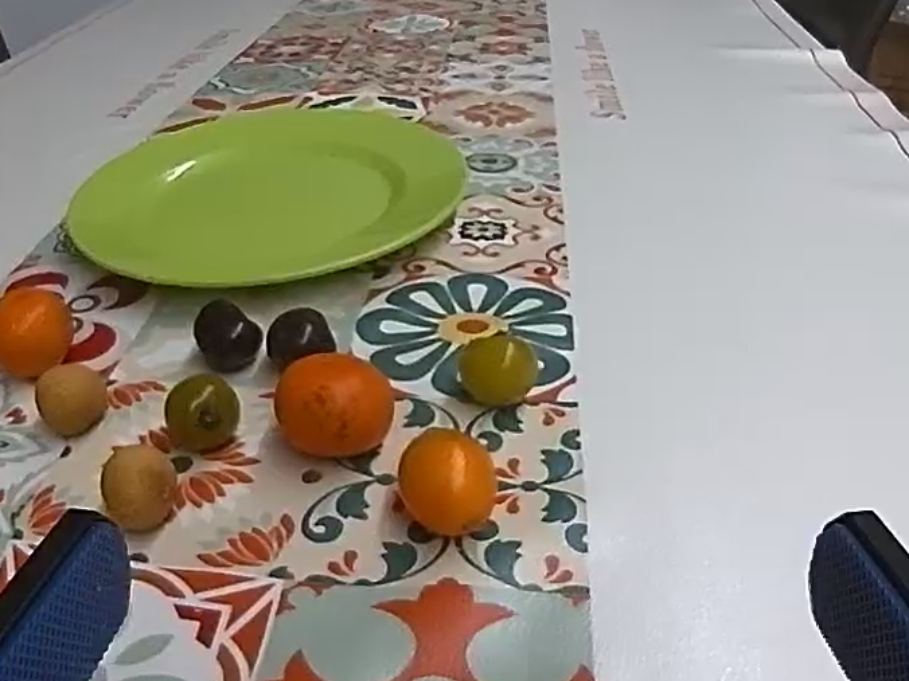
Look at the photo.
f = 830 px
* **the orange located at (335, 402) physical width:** 4.1 cm
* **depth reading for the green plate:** 45.9 cm
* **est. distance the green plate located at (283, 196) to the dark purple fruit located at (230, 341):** 15.7 cm
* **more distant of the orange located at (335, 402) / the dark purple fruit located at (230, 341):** the dark purple fruit
